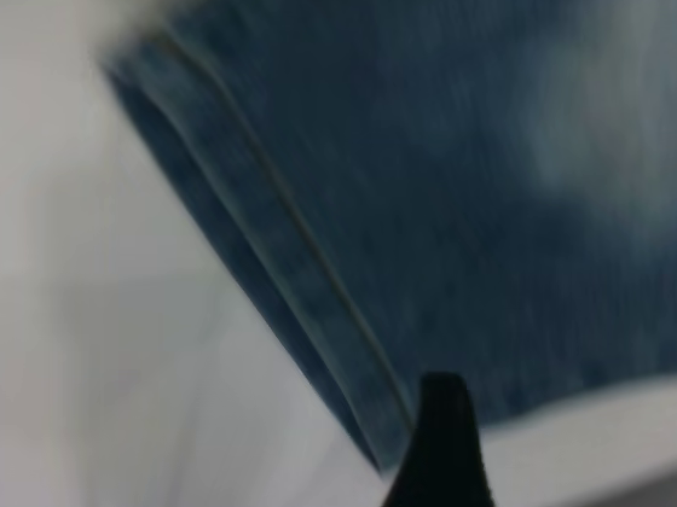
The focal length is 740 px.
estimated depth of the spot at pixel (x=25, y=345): 262 millimeters.
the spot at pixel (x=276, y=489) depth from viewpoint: 305 millimeters.
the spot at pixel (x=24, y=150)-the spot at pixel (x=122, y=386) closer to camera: The spot at pixel (x=24, y=150).
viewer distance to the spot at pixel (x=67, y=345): 264 millimeters.
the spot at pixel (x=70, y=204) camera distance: 244 millimeters.
